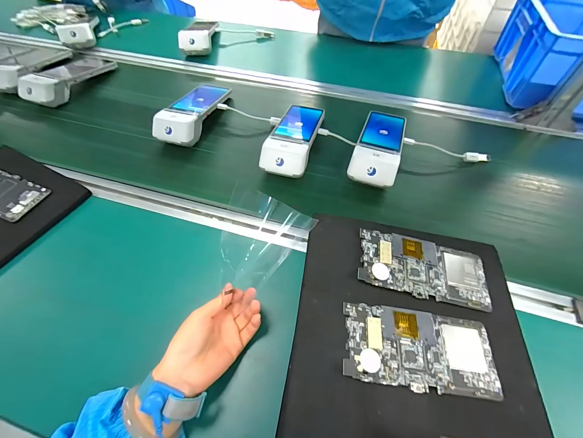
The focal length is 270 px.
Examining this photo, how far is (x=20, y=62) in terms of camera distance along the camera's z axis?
0.65 m

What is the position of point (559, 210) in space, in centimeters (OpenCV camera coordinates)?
(56.2, -1.7, 57.4)

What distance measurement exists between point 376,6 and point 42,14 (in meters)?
1.08

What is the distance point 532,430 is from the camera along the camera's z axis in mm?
258

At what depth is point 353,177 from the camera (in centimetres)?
48.6

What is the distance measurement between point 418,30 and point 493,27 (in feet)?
0.75

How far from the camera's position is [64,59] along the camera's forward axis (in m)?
0.76

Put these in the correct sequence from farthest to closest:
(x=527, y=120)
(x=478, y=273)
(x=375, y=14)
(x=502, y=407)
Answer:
1. (x=375, y=14)
2. (x=527, y=120)
3. (x=478, y=273)
4. (x=502, y=407)

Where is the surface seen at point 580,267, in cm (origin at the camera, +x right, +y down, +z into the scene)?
(51.2, 8.6, 48.5)

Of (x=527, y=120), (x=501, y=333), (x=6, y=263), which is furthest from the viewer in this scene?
(x=527, y=120)

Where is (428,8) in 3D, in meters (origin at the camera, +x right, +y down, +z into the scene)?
(0.401, -0.614, 0.798)

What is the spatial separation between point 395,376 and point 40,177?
644 mm

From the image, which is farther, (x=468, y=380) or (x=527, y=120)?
(x=527, y=120)

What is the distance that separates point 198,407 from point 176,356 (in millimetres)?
55

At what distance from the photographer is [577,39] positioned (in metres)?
0.56

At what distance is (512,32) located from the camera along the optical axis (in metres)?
0.75

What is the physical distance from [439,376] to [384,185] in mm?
296

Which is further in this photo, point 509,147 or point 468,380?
point 509,147

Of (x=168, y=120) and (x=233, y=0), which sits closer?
(x=168, y=120)

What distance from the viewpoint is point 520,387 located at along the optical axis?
0.891ft

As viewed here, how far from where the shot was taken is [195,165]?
562 millimetres

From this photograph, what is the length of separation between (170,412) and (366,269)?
0.24 metres

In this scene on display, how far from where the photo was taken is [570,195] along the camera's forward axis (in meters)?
0.58
